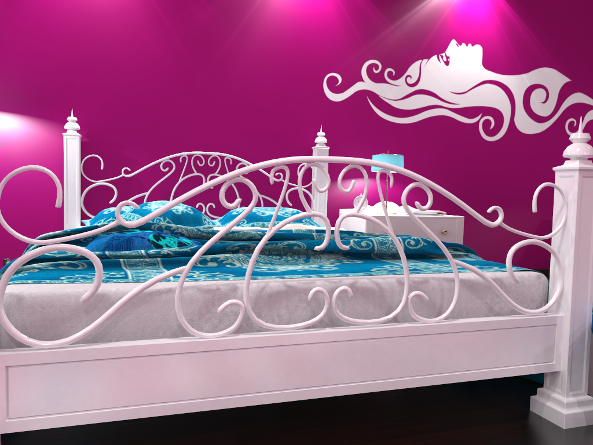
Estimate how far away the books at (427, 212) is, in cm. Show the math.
Edge pixels: (412, 212), (446, 212)
True span ≈ 23.8 cm
Span in pixels = 446 - 412 = 34 px
Focal length ≈ 510 px
Distance = focal length · true span / span in pixels = 510 · 23.8 / 34 = 357.0 cm
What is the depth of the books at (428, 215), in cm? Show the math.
Edge pixels: (416, 215), (442, 214)
True span ≈ 18.0 cm
Span in pixels = √((442 - 416)² + (215 - 214)²) = 26 px
Distance = focal length · true span / span in pixels = 510 · 18.0 / 26 = 353.1 cm
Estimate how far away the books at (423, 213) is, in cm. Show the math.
Edge pixels: (404, 213), (438, 213)
True span ≈ 23.9 cm
Span in pixels = 438 - 404 = 34 px
Distance = focal length · true span / span in pixels = 510 · 23.9 / 34 = 358.5 cm
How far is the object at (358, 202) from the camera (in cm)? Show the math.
Edge pixels: (355, 197), (365, 208)
True span ≈ 10.7 cm
Span in pixels = √((365 - 355)² + (208 - 197)²) = 15 px
Distance = focal length · true span / span in pixels = 510 · 10.7 / 15 = 363.8 cm
